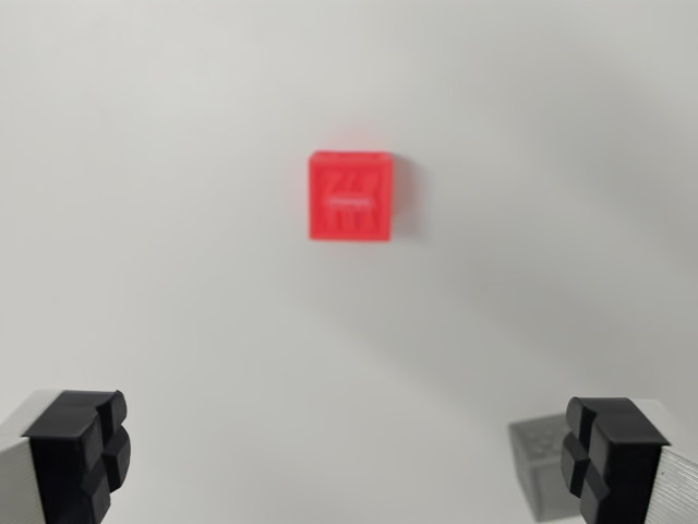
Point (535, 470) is 5 cm above the tabletop.
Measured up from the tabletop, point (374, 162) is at 5 cm.
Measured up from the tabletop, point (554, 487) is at 5 cm.
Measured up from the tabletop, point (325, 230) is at 5 cm.
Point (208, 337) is 0 cm above the tabletop.
